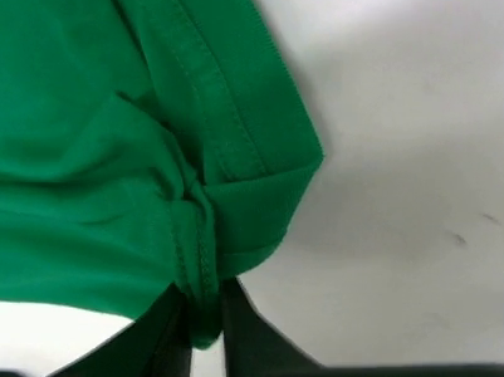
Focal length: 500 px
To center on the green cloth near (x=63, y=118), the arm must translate left.
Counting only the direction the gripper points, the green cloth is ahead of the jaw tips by 0.05 metres.
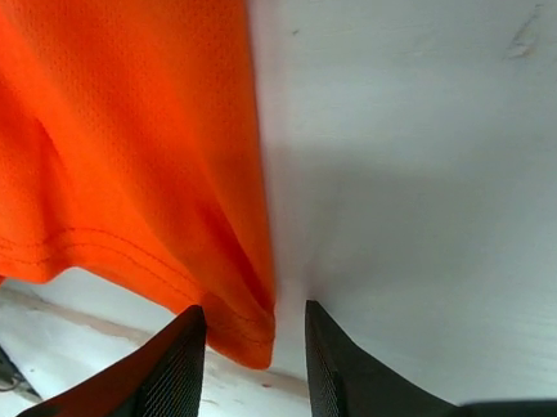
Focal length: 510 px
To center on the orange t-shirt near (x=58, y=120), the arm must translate left.
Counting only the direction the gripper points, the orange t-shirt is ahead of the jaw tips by 0.04 metres.
